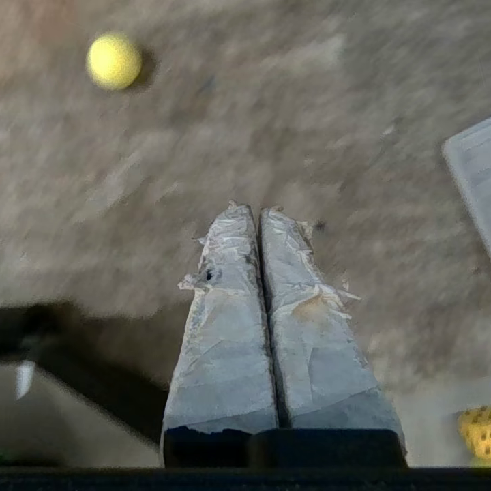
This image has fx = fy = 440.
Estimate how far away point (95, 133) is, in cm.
62.0
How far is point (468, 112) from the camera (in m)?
0.57
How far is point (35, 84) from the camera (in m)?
0.62
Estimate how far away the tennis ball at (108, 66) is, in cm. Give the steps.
Actual span ≈ 7.0 cm
Edges: (95, 82), (131, 41)
Apparent span = √((131 − 95)² + (82 − 41)²) = 55 px
Depth = focal length × actual span ÷ apparent span = 440 × 7.0 ÷ 55 = 56.0 cm
